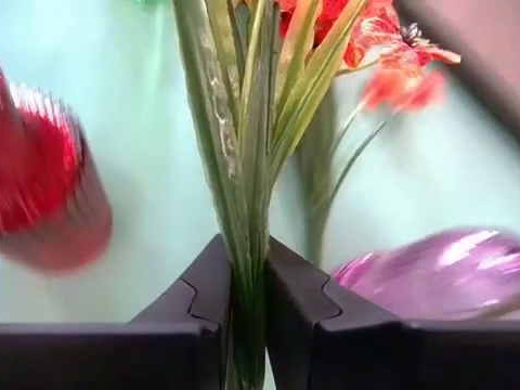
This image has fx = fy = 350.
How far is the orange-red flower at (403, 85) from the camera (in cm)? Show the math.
Physical span ≈ 2.8 cm
Edges: (403, 72), (403, 109)
Span in pixels = 109 - 72 = 37 px
Depth = focal length · physical span / span in pixels = 350 · 2.8 / 37 = 26.5 cm
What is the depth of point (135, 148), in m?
0.237
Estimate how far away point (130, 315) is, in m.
0.197
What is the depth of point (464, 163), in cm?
27.6
